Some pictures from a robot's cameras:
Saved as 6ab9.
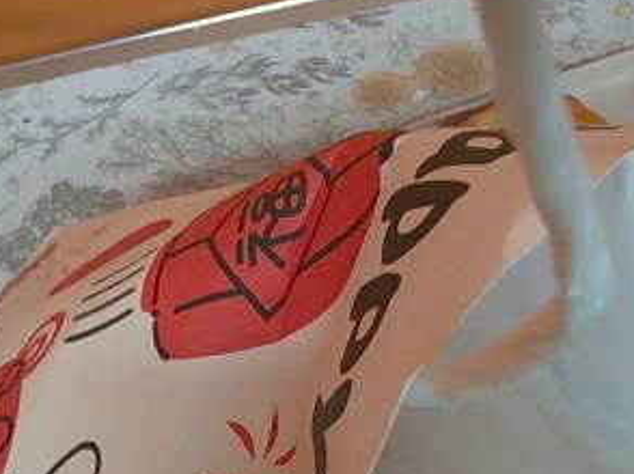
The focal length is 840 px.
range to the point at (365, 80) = 17.8 inches
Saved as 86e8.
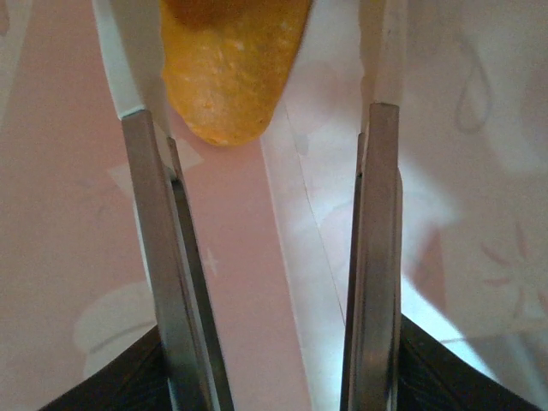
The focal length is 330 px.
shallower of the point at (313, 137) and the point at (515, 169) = the point at (515, 169)
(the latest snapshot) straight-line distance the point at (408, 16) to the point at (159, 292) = 6.2 inches
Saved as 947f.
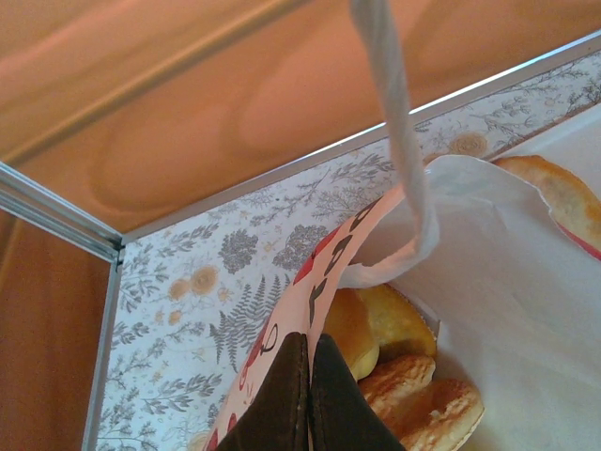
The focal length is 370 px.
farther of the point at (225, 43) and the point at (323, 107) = the point at (323, 107)
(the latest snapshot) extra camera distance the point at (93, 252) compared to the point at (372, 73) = 6.2 inches
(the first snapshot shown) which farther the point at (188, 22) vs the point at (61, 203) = the point at (188, 22)
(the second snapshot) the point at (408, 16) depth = 6.0 inches
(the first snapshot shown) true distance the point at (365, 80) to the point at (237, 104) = 2.7 inches
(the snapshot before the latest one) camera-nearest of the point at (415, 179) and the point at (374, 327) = the point at (374, 327)
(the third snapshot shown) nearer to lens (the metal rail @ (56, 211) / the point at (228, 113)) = the point at (228, 113)
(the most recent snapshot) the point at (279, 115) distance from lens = 18.7 inches
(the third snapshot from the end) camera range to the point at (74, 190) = 17.3 inches
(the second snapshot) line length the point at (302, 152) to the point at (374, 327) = 6.1 inches
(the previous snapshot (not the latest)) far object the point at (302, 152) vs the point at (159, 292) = the point at (302, 152)
